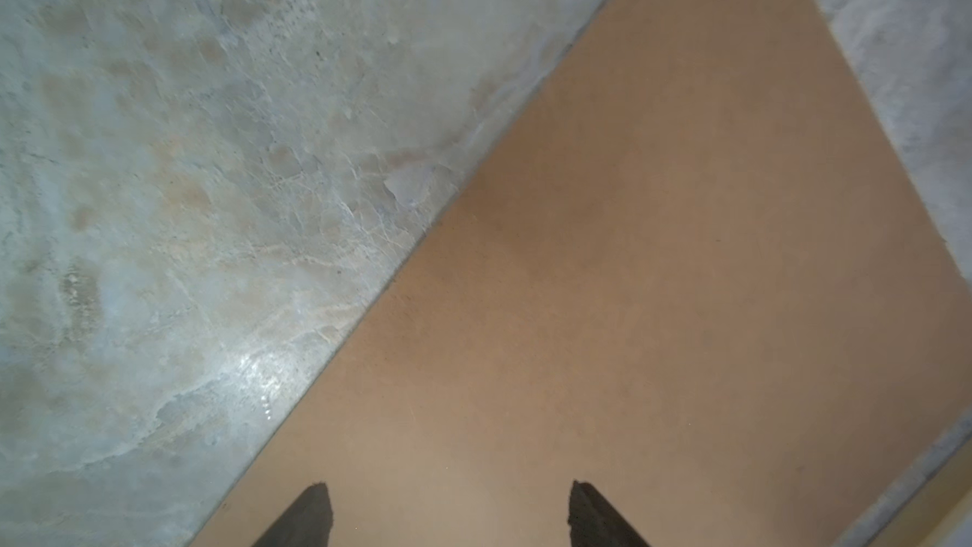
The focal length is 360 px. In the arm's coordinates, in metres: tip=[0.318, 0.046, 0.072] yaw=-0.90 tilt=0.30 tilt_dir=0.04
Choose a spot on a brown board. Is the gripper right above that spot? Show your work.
Brown board: at (681, 316)
Spot straight below the gripper: (420, 383)
Gap right in the picture ~ 0.123 m
Gap up in the picture ~ 0.021 m
Picture right, in the arm's axes = (cos(yaw), sin(yaw)) = (cos(-0.90), sin(-0.90)) = (0.622, -0.783)
Picture up, in the arm's axes = (-sin(yaw), cos(yaw)) = (0.783, 0.622)
Move = gap right * picture right + gap up * picture up = 0.123 * (0.622, -0.783) + 0.021 * (0.783, 0.622) = (0.093, -0.083) m
Goal = tip + move = (0.318, 0.046) + (0.093, -0.083) = (0.411, -0.037) m
Distance to move = sqrt(0.093**2 + (-0.083)**2) = 0.125 m
Lined up (within 0.02 m)? 0.125 >= 0.02, so no
